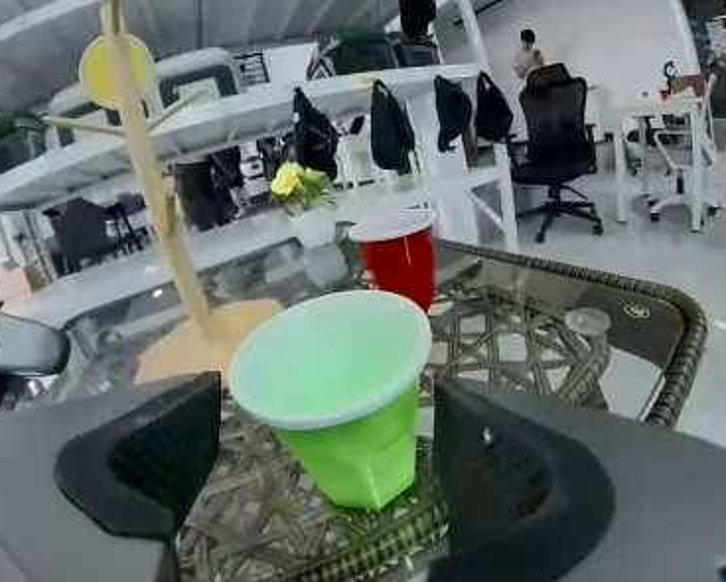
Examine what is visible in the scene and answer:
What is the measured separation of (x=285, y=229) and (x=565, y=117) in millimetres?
2086

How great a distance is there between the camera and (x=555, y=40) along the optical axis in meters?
2.78

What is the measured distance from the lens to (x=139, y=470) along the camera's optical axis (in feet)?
0.17

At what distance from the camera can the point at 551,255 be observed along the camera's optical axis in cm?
162.8

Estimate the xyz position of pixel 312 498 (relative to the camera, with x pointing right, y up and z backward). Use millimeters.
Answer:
(-23, -109, -144)

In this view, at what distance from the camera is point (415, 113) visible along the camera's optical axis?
1432mm

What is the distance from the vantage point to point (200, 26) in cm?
72.2

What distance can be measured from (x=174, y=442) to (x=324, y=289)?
12.66 inches

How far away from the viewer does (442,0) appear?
2.81m

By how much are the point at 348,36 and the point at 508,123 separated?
0.69m

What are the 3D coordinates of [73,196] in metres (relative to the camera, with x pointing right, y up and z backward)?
(-1.210, 0.350, -0.863)

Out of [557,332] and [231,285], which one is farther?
[231,285]

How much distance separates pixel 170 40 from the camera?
73.1 cm

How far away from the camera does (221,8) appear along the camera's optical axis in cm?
65.4

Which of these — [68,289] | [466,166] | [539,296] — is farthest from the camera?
[466,166]

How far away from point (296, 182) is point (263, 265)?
17.4cm

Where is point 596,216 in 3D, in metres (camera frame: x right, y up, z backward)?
(1.670, 0.454, -1.830)

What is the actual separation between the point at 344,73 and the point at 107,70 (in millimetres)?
887

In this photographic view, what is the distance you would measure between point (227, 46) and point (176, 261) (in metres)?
1.31

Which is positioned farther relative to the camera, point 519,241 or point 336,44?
point 519,241

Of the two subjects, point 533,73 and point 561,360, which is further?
point 533,73

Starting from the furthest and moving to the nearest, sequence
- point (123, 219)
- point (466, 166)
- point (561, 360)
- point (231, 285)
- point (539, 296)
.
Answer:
point (123, 219), point (466, 166), point (231, 285), point (539, 296), point (561, 360)

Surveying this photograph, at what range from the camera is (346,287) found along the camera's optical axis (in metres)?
0.37
